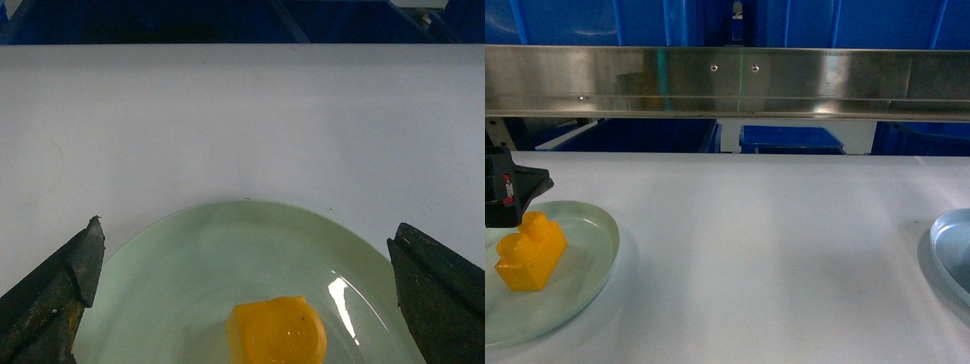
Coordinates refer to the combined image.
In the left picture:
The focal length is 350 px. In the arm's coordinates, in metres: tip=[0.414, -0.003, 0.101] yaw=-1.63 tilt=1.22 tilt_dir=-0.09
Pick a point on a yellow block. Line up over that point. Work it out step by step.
Yellow block: at (276, 342)
Going straight down, the gripper lands at: (221, 328)
Gap right in the image: about 0.015 m
Gap up in the image: about -0.017 m
Image right, in the arm's axes = (cos(yaw), sin(yaw)) = (cos(-1.63), sin(-1.63)) = (-0.059, -0.998)
Image up, in the arm's axes = (-sin(yaw), cos(yaw)) = (0.998, -0.059)
Move = gap right * image right + gap up * image up = 0.015 * (-0.059, -0.998) + (-0.017) * (0.998, -0.059) = (-0.018, -0.014) m
Goal = tip + move = (0.414, -0.003) + (-0.018, -0.014) = (0.396, -0.017) m
Length of the move = sqrt((-0.018)^2 + (-0.014)^2) = 0.023 m
Lined up already (within 0.02 m)? 0.023 >= 0.02, so no
